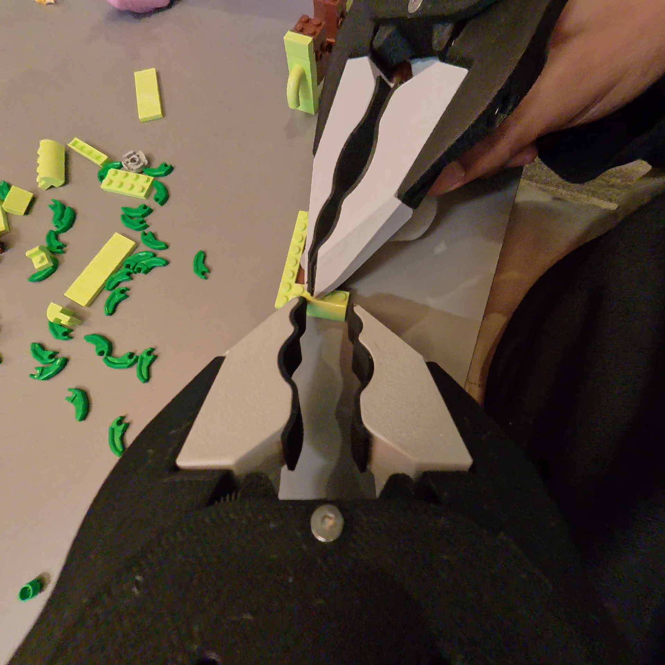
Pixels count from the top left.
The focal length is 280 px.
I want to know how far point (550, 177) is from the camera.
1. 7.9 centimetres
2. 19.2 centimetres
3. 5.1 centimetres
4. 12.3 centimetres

2

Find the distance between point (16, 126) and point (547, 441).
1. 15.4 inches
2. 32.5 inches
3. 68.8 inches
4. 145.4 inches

1

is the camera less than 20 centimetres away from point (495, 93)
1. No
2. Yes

2

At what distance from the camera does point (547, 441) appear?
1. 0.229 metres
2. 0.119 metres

2

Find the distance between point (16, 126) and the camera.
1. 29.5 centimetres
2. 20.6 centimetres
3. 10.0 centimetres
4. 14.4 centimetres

2

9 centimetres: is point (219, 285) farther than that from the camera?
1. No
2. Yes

2

